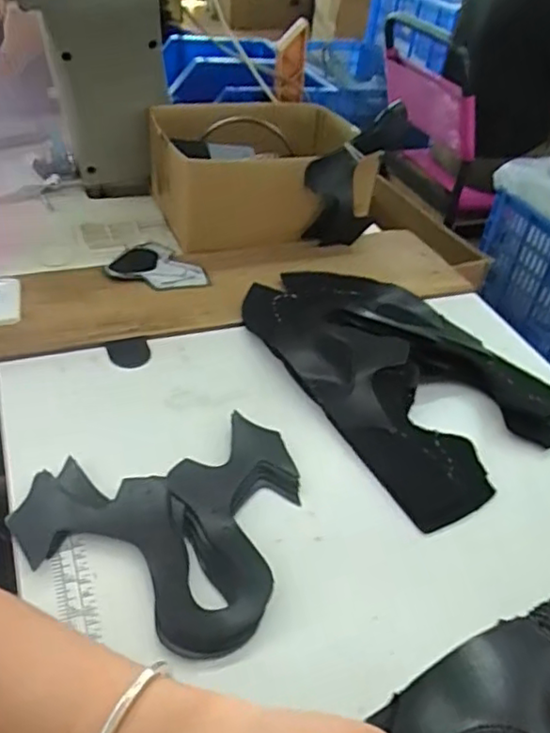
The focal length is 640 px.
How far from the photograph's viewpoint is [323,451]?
1.822 ft

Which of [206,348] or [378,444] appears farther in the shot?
[206,348]

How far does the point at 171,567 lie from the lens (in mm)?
449

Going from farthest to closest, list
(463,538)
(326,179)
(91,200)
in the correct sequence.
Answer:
(91,200) > (326,179) > (463,538)

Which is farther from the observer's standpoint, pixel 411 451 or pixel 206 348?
pixel 206 348

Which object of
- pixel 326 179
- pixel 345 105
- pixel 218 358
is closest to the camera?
pixel 218 358

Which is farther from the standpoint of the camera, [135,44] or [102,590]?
[135,44]

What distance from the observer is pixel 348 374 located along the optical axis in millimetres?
624

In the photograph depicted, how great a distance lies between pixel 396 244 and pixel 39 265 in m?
0.462

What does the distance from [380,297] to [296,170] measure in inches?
8.05

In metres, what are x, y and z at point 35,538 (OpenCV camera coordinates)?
(-0.173, 0.124, 0.455)

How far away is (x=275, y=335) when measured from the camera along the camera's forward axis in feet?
2.199

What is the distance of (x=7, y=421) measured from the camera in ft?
1.792

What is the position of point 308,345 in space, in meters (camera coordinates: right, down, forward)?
(0.035, -0.022, 0.655)

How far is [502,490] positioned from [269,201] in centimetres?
46.9

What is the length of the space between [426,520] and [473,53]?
5.126 ft

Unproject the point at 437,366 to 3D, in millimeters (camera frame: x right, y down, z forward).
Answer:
(161, 0, 634)

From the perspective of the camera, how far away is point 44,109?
1.079 metres

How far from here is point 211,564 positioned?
454 millimetres

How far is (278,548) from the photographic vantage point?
48.1cm

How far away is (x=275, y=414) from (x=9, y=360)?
0.266 m

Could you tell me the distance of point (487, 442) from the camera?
0.600 metres

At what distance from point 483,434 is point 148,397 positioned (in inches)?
12.49
